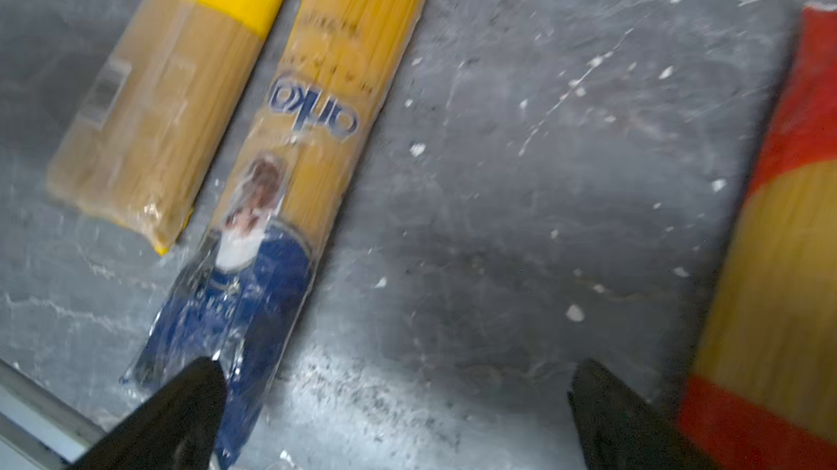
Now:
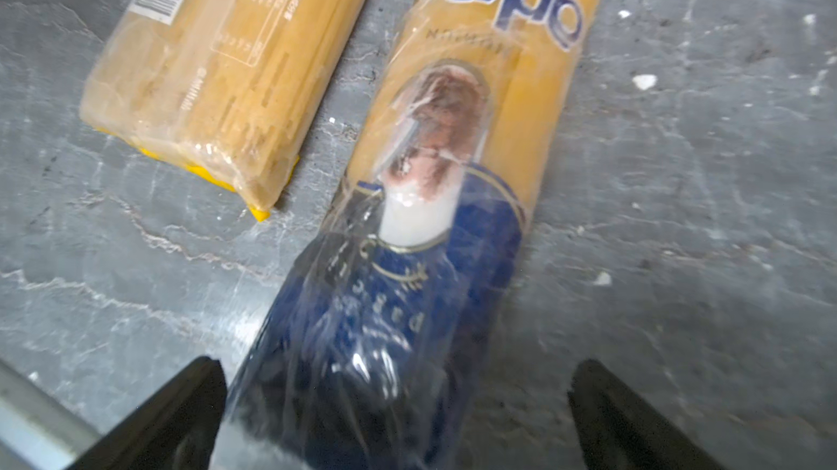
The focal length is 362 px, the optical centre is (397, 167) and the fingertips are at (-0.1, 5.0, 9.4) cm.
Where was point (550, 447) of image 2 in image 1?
[341, 392]
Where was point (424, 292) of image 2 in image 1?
[236, 295]
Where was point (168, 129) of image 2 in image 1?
[99, 198]
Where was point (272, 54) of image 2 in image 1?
[165, 146]
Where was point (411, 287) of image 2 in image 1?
[229, 293]
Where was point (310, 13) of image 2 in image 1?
[192, 118]
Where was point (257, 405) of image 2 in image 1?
[142, 369]
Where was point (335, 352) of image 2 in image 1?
[184, 335]
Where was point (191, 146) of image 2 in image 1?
[114, 209]
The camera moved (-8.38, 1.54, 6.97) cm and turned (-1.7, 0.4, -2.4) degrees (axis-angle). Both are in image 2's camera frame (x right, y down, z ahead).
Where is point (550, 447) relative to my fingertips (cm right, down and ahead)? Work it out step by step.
Match in image 1: (341, 392)
Lens distortion: small
Without the rotation = (341, 392) rotated by (1.7, -0.4, 2.4) degrees = (330, 375)
Disparity in x = 330 - 550 = -220 px
Pixels from centre = 330 - 397 = -67 px
Depth = (focal length * move right - pixels from centre * move ahead) / disparity = (362 * (-8.38) - (-67) * 6.97) / (-220) = (-3033.56 - (-466.99)) / (-220) = -2566.57 / (-220) = 11.7 cm
Right of the camera: about 5.0 cm
Down from the camera: about 8.5 cm
From the fingertips = (right, down, depth) - fingertips = (5.0, 8.5, 11.7) - (-0.1, 5.0, 9.4) = (5.1, 3.5, 2.3) cm
Between the fingers? no
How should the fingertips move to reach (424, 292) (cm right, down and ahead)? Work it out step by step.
Match in image 1: (236, 295)
Lens distortion: small
Without the rotation = (236, 295) rotated by (1.7, -0.4, 2.4) degrees = (230, 277)
Disparity in x = 230 - 424 = -194 px
Pixels from centre = 230 - 397 = -167 px
Depth = (focal length * move right - pixels from centre * move ahead) / disparity = (362 * (-8.38) - (-167) * 6.97) / (-194) = (-3033.56 - (-1163.99)) / (-194) = -1869.57 / (-194) = 9.6 cm
Right of the camera: about 0.7 cm
Down from the camera: about 3.1 cm
From the fingertips = (right, down, depth) - fingertips = (0.7, 3.1, 9.6) - (-0.1, 5.0, 9.4) = (0.8, -1.9, 0.2) cm
Between the fingers? maybe
